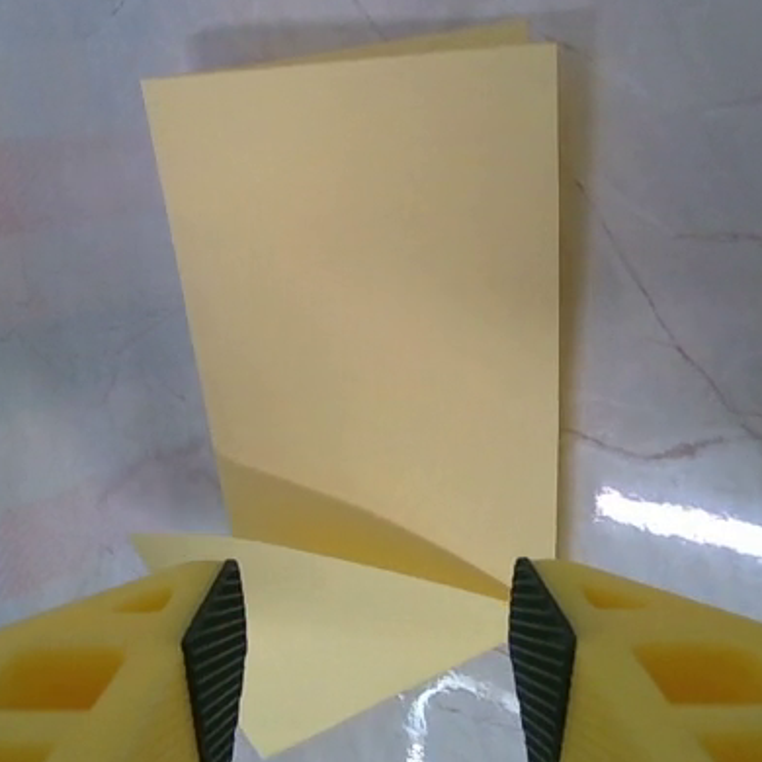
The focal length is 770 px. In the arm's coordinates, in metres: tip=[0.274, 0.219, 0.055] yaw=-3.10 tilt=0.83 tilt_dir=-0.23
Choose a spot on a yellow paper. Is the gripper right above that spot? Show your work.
Yellow paper: at (366, 204)
Where the gripper would land: (585, 472)
Error right in the picture ≈ -0.045 m
Error up in the picture ≈ 0.040 m
Picture right, in the arm's axes = (cos(yaw), sin(yaw)) = (cos(-3.10), sin(-3.10)) = (-0.999, -0.042)
Picture up, in the arm's axes = (-sin(yaw), cos(yaw)) = (0.042, -0.999)
Move = error right × picture right + error up × picture up = -0.045 × (-0.999, -0.042) + 0.040 × (0.042, -0.999) = (0.047, -0.038) m
Target = tip + move = (0.274, 0.219) + (0.047, -0.038) = (0.321, 0.181) m
Length of the move = √(0.047² + (-0.038)²) = 0.060 m
Lined up (within 0.02 m)? 0.060 ≥ 0.02, so no
